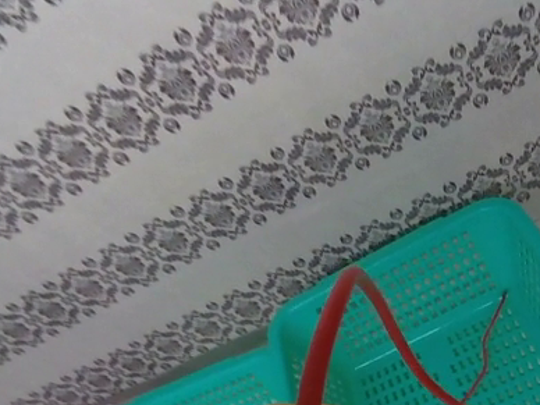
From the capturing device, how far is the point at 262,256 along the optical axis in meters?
0.592

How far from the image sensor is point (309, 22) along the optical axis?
43.3 cm

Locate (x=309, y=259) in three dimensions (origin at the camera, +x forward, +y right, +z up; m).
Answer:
(0.596, 0.044, -0.063)

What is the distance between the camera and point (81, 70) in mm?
451

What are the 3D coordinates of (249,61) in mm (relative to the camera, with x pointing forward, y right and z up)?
(451, -16, 114)

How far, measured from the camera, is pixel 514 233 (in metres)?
0.472

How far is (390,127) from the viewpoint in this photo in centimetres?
49.5

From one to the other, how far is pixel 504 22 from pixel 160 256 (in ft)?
1.295

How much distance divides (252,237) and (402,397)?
0.220m

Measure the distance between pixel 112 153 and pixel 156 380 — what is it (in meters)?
0.358

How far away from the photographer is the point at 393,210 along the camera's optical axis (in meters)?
0.558

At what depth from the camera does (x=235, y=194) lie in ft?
1.761

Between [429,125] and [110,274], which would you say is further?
[110,274]

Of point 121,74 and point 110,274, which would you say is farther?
point 110,274

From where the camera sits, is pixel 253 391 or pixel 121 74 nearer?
pixel 121 74

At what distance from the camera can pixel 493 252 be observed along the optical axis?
0.508 metres

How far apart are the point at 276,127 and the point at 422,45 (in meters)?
0.141

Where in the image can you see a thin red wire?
(319, 345)
